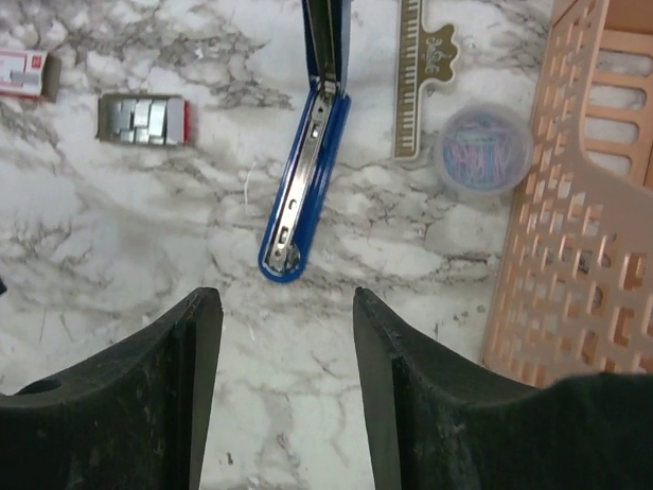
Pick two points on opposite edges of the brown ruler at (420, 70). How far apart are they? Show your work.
Real size ≈ 4.1 cm
Endpoints: (397, 70), (454, 72)
Size in the image = √((454 − 397)² + (72 − 70)²) = 57 px
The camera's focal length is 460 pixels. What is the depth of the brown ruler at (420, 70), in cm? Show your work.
Distance from the camera = focal length × real size / size in the image = 460 × 4.1 / 57 = 33.1 cm
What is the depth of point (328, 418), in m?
0.359
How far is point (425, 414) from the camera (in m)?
0.060
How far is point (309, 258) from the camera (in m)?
0.360
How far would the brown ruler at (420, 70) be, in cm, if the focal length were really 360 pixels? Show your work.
Distance from the camera = focal length × real size / size in the image = 360 × 4.1 / 57 = 25.9 cm
